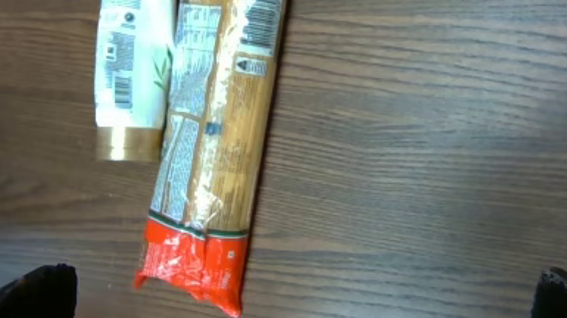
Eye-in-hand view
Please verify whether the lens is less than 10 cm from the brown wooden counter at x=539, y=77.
No.
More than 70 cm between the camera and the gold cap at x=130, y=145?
No.
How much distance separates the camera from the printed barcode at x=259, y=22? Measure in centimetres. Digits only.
32.8
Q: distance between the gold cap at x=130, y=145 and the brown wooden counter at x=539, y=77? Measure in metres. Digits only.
0.286
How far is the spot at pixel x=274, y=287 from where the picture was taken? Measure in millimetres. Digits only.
378
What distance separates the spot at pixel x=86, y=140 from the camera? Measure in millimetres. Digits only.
445
